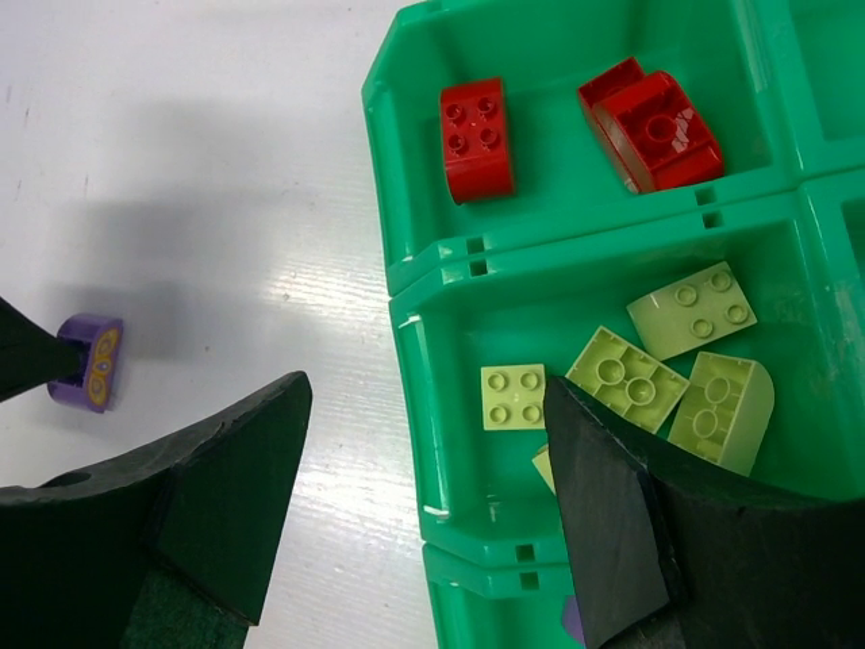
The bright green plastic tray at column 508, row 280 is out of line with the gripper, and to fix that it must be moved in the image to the left.
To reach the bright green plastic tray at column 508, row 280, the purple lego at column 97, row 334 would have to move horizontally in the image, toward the right.
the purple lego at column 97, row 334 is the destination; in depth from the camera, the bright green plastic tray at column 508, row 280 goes farther
